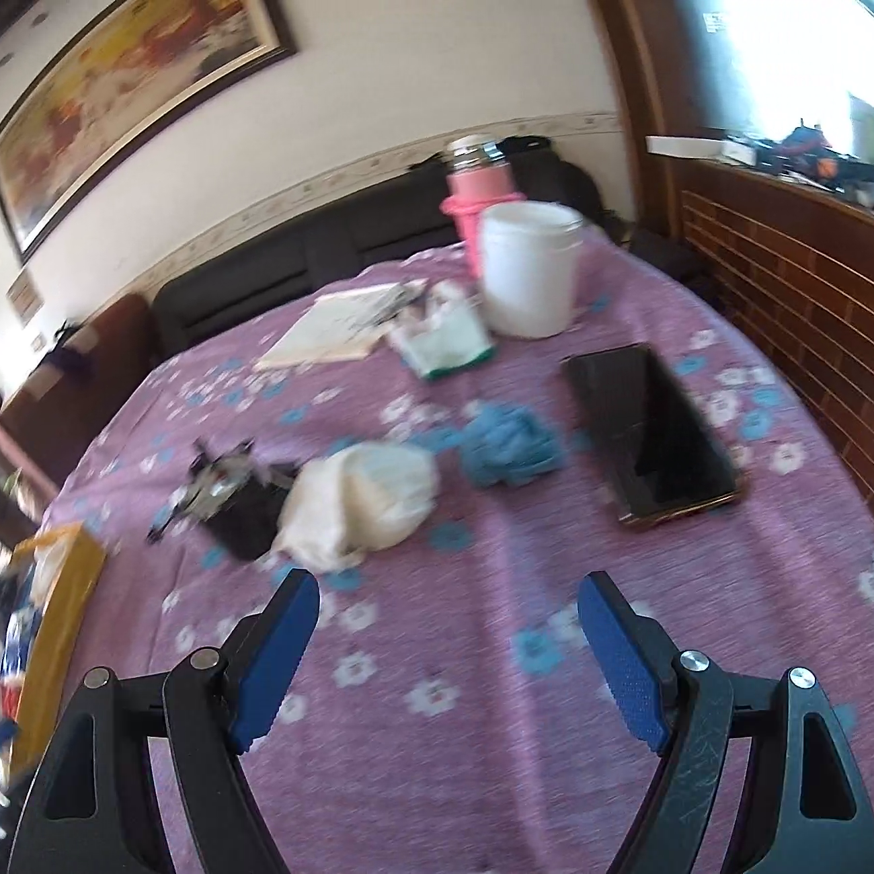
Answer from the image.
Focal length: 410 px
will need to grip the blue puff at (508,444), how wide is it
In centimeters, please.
Around 5.9 cm
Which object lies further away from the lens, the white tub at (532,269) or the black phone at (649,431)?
The white tub
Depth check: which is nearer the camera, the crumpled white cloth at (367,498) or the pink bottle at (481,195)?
The crumpled white cloth
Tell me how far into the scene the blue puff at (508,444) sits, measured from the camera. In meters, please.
Around 0.223 m
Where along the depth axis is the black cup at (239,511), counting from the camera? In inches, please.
Around 9.2 in
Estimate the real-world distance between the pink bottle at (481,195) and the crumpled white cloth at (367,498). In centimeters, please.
Around 38.2 cm
